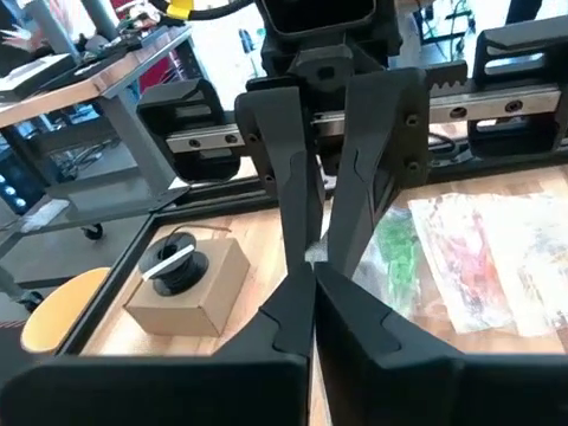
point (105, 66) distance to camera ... 109.5 cm
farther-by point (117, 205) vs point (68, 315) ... 124.7 cm
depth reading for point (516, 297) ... 31.1 cm
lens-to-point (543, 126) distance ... 16.5 cm
